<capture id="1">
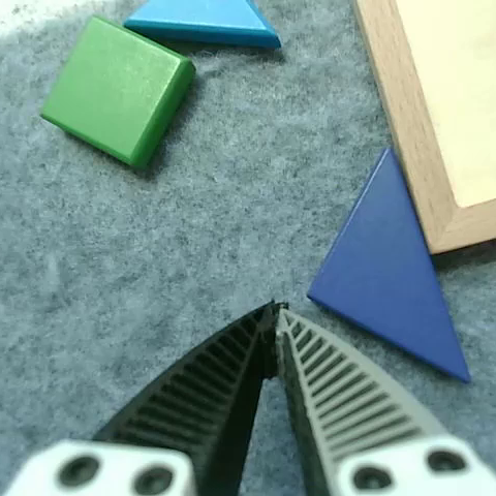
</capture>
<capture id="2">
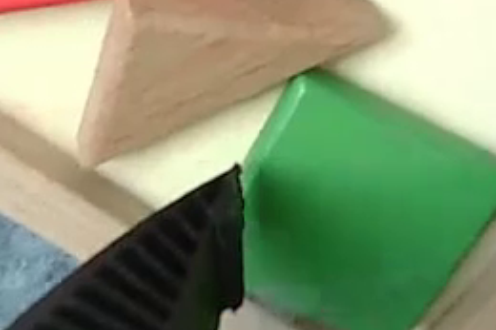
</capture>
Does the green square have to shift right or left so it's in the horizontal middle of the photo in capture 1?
Right

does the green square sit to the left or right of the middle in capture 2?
Right

